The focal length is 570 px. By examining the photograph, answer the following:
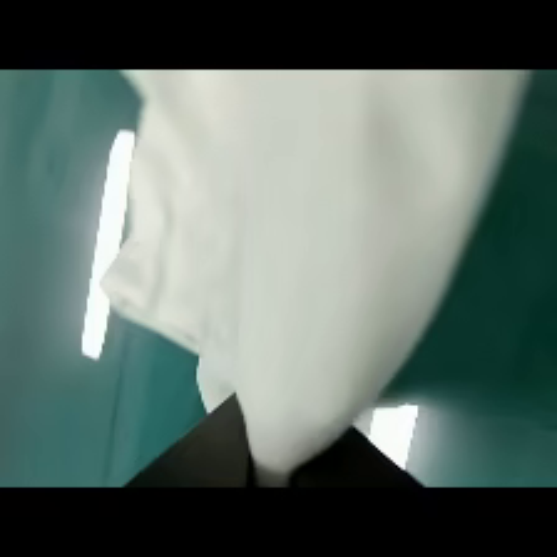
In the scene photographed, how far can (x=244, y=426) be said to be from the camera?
135 mm
